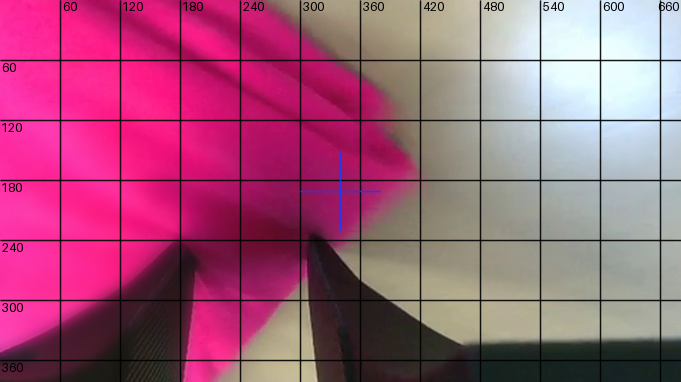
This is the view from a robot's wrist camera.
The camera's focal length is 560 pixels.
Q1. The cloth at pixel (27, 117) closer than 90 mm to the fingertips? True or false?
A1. true

